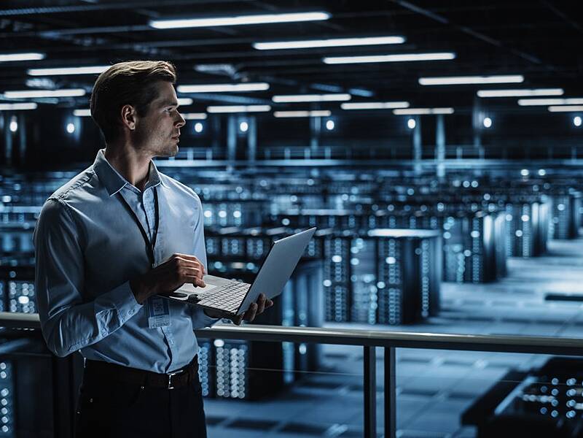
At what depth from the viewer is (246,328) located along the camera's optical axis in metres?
2.87

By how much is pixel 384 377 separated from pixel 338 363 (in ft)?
28.8

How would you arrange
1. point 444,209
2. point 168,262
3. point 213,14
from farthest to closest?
1. point 444,209
2. point 213,14
3. point 168,262

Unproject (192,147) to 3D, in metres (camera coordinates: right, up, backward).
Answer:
(-5.23, 3.78, -45.83)

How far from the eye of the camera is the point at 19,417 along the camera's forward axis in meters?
3.23

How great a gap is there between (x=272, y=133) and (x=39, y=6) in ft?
102

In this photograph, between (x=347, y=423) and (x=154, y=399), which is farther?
(x=347, y=423)

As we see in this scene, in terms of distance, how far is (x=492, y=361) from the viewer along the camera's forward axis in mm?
10566

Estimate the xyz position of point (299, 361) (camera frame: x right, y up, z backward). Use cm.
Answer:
(9, -174, -1060)

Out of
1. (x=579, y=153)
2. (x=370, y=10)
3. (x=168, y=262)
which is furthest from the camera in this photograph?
(x=579, y=153)

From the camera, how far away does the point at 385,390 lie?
2.79 meters

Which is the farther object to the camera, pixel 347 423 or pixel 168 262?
pixel 347 423

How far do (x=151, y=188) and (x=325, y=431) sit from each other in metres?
1.39

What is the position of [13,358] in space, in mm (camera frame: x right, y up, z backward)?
(-996, -500, -3137)

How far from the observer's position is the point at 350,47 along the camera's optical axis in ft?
53.0

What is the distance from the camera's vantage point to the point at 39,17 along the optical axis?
50.6 ft

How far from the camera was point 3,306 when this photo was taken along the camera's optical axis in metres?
10.4

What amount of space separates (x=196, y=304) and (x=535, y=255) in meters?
21.0

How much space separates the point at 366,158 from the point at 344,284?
91.5ft

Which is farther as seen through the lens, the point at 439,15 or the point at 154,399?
the point at 439,15

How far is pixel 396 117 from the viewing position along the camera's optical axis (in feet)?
135

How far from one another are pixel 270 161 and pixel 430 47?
1008 inches

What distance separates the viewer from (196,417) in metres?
2.17
